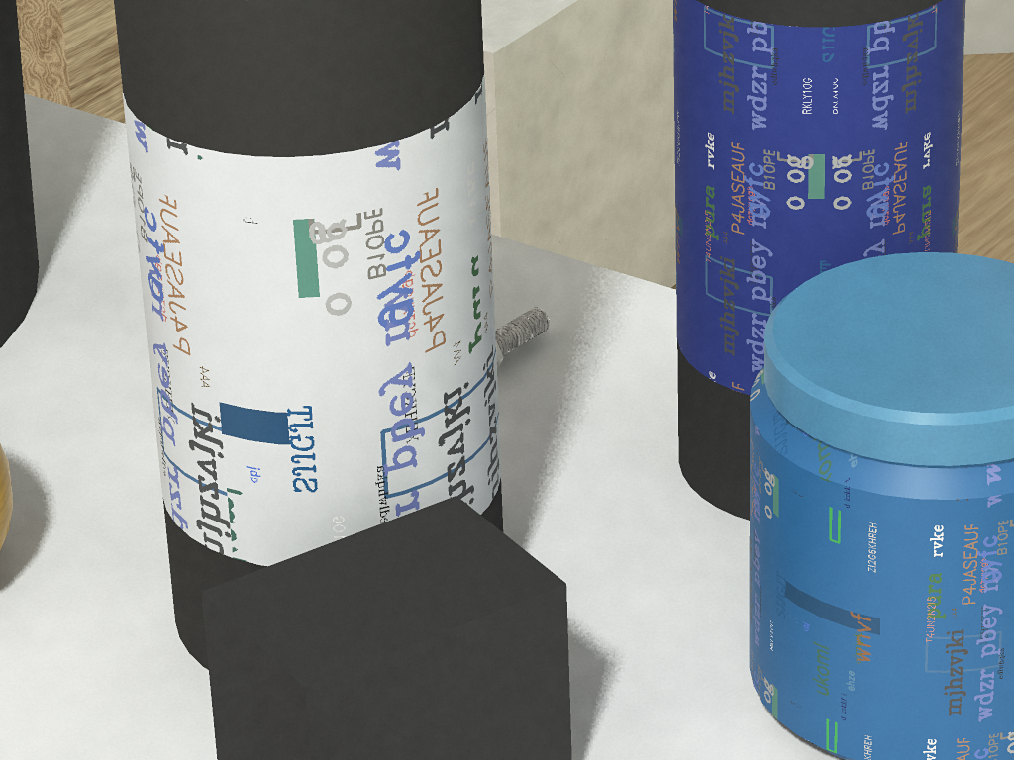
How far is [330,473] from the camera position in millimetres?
862

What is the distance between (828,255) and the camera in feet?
2.999

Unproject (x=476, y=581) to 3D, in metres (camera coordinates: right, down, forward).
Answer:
(-0.007, 0.047, 0.828)

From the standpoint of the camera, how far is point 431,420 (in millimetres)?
865

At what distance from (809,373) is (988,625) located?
7.4 cm

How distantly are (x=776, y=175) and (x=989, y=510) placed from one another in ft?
0.425

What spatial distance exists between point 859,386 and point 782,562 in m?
0.053

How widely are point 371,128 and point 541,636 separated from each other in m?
0.126

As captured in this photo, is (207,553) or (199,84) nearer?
(199,84)

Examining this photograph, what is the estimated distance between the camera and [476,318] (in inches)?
34.20

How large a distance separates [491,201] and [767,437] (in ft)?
6.253

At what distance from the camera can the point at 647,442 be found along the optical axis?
999 millimetres

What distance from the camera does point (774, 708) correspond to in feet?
2.860

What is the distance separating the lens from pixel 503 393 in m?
1.026

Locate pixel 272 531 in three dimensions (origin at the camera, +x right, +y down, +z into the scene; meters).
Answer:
(-0.058, 0.038, 0.872)

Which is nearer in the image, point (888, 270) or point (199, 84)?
point (199, 84)

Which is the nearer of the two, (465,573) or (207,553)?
(465,573)

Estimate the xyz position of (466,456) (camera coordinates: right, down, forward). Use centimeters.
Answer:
(-1.0, 1.9, 88.1)

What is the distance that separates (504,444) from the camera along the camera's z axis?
3.285ft

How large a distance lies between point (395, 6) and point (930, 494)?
16.7 cm

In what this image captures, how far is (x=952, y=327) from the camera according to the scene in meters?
0.842
